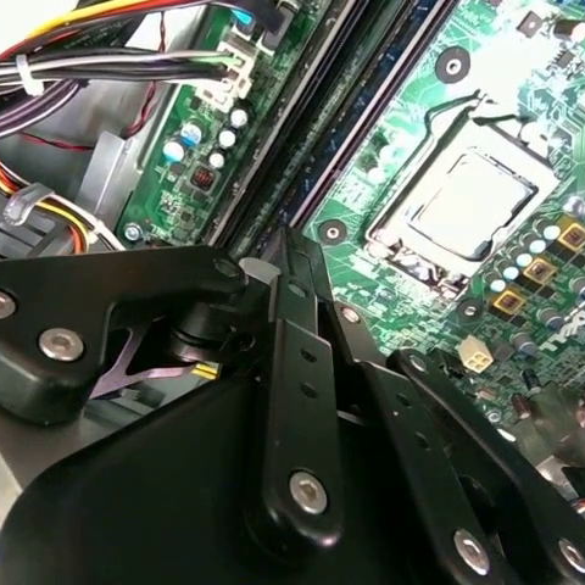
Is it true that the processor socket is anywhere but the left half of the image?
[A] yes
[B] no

[A]

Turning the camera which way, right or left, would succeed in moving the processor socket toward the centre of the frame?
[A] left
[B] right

[B]

